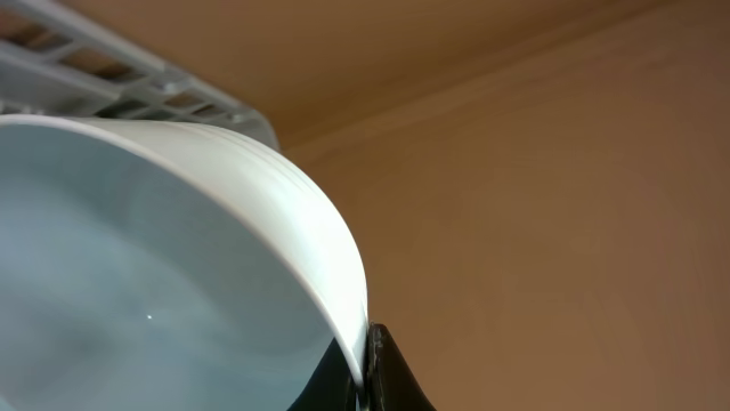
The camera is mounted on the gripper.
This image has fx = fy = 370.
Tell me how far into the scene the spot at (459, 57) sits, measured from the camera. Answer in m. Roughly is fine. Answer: Around 0.45 meters.
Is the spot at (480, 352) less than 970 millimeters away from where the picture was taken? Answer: Yes.
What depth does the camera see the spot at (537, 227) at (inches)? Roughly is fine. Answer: Around 18 inches.
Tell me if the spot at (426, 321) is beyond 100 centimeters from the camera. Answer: No.
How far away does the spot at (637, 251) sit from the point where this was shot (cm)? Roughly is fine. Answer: Around 43 centimeters.
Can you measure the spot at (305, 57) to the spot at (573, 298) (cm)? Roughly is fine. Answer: Around 41 centimeters.
